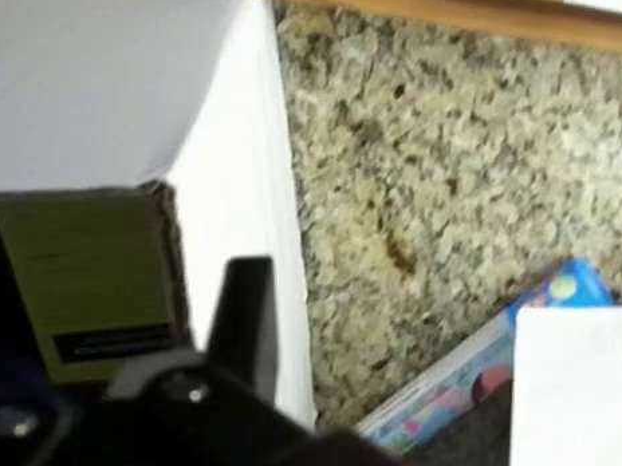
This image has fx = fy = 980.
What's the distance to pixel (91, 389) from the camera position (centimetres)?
59.4cm
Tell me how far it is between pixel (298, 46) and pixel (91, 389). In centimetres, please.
24.0cm
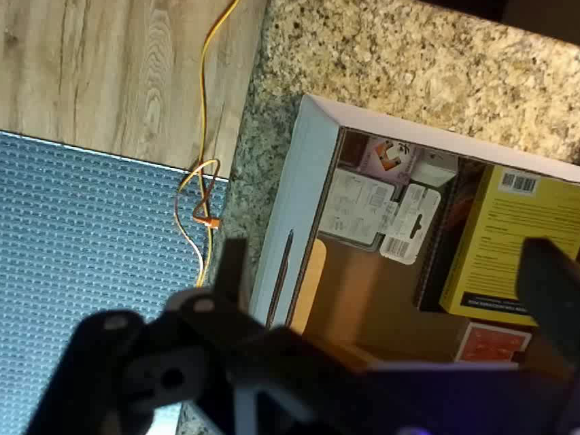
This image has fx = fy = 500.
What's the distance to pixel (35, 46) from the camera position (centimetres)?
140.1cm
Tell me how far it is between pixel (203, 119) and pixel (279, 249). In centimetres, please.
108.7cm
